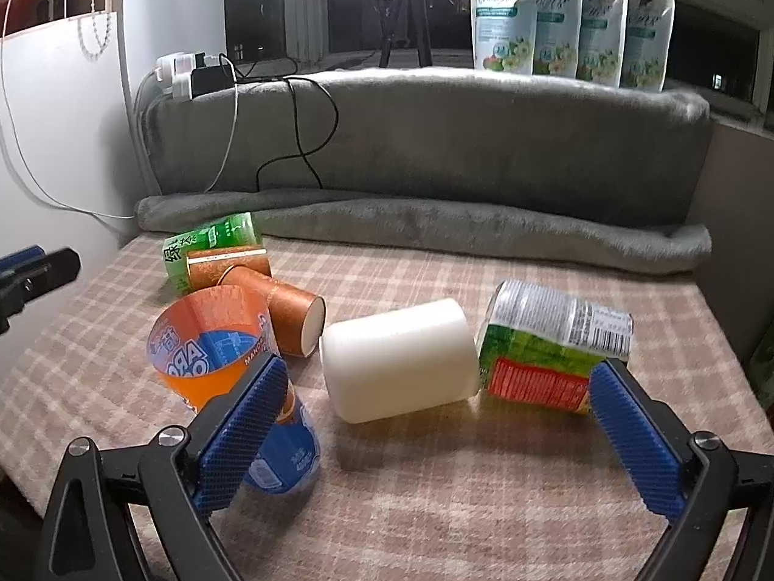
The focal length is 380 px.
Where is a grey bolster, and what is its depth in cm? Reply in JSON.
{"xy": [433, 227], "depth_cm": 42.1}
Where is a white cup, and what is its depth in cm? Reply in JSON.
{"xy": [397, 358], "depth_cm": 21.7}
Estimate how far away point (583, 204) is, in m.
0.422
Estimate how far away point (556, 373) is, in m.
0.209
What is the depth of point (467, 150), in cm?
41.2
